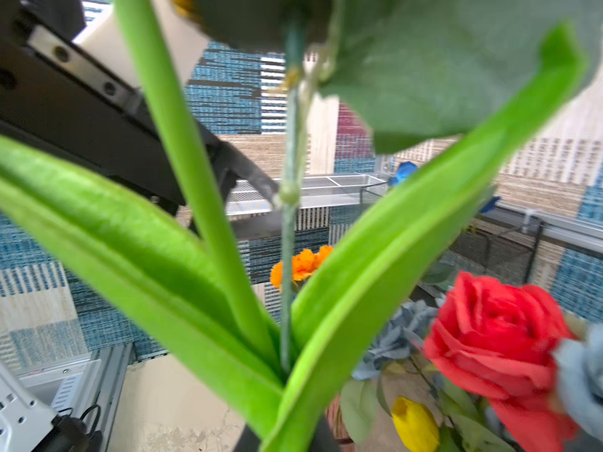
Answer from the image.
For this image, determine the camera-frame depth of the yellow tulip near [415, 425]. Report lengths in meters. Depth: 0.223 m.
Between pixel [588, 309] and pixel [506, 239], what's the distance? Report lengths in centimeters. Roughly 14.0 cm.
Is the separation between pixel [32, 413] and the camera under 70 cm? yep
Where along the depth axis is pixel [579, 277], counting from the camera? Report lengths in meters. It's about 0.437 m away.
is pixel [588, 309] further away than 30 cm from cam yep
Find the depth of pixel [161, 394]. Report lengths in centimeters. Approximately 54.0 cm.
